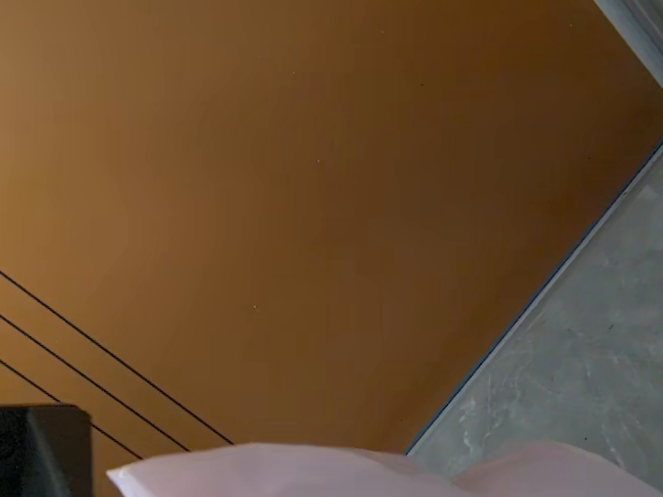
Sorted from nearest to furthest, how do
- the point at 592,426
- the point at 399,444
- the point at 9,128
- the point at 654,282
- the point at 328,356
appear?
the point at 9,128 < the point at 592,426 < the point at 654,282 < the point at 328,356 < the point at 399,444

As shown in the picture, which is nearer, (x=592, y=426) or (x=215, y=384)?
(x=592, y=426)

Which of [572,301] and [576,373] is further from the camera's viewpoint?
[572,301]

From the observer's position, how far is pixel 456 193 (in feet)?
2.364

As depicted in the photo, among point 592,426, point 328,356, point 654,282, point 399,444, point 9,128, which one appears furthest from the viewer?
point 399,444

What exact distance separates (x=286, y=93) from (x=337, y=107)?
0.057 metres

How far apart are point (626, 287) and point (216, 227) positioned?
0.395m

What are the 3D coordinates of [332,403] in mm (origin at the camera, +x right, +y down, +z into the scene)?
(-7, 167, 721)

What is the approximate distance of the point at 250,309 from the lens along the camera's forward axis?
0.660 m

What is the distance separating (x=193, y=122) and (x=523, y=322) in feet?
1.354

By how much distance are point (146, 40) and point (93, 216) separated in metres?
0.170

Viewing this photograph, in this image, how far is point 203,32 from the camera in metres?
0.580

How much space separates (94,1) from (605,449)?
1.898 ft

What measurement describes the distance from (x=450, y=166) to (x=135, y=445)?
45.0 cm

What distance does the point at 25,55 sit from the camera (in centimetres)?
52.1

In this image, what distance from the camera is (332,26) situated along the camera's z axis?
2.063 ft

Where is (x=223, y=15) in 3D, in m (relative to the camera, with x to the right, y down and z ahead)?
(-0.108, -0.212, 0.585)

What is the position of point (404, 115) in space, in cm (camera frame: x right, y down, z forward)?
(6.8, -13.2, 67.8)

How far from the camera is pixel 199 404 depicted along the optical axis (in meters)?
0.661

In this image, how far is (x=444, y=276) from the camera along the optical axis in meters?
0.737

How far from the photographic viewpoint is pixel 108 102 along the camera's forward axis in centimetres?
55.9

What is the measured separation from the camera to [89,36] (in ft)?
1.770

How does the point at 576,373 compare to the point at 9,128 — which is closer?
the point at 9,128
